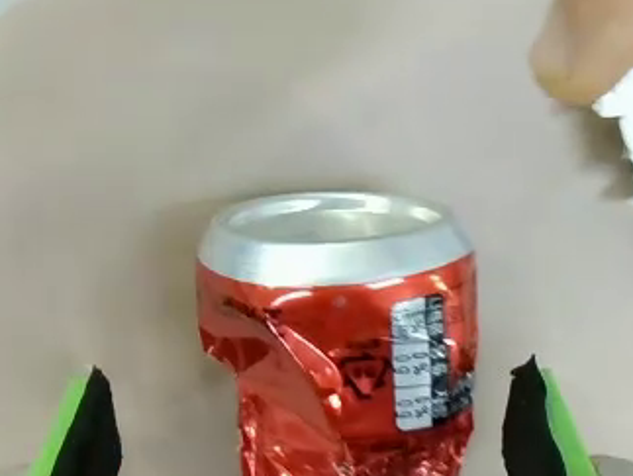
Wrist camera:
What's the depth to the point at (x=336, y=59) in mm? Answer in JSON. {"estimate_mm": 152}
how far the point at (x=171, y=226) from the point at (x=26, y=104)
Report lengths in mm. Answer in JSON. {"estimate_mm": 42}
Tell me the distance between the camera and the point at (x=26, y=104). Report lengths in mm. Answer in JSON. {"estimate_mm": 143}
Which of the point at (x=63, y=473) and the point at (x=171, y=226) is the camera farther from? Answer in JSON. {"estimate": "point at (x=171, y=226)"}
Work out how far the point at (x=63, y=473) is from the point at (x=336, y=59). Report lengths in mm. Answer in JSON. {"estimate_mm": 101}
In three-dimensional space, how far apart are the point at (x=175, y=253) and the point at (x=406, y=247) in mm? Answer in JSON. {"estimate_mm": 61}
